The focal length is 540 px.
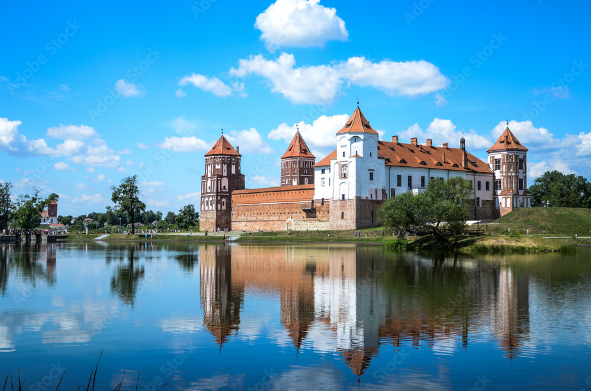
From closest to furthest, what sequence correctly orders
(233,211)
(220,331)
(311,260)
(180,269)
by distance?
1. (220,331)
2. (180,269)
3. (311,260)
4. (233,211)

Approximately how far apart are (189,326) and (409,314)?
192 inches

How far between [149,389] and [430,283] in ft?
39.6

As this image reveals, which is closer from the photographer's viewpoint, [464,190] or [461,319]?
[461,319]

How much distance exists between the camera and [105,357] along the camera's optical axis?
350 inches

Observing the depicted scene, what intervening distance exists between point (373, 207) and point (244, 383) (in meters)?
54.2

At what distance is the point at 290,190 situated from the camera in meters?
70.0

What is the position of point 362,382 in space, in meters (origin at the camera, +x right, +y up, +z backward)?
(0.95, -2.65, -7.72)

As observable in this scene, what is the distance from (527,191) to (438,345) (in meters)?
66.5

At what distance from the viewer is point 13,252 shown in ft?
128

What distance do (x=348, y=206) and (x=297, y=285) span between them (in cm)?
4315

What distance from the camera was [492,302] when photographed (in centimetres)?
1396

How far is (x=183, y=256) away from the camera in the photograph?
1322 inches

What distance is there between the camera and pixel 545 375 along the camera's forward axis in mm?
7881

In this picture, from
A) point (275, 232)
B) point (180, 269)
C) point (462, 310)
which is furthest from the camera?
point (275, 232)

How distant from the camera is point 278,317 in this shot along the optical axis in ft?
39.9

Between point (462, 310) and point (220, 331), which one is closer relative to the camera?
point (220, 331)

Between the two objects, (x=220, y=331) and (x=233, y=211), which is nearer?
(x=220, y=331)

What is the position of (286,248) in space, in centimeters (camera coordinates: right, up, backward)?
(-72, -412, -4244)

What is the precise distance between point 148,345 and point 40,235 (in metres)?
60.3

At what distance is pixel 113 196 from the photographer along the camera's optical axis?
73.7 meters

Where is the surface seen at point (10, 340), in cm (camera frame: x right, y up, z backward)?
(-522, -266, -997)

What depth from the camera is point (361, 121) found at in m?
61.1
